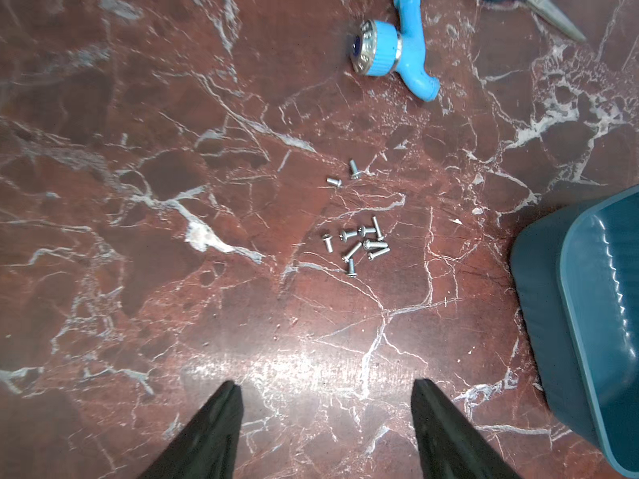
the blue pipe fitting located at (391, 54) camera range:
22.7 cm
the screws located at (359, 244) range from camera:
25.3 cm
point (86, 71) camera range:
21.5 cm
estimated 3D distance, the screws located at (359, 244) to the blue pipe fitting located at (391, 54):
15.7 cm
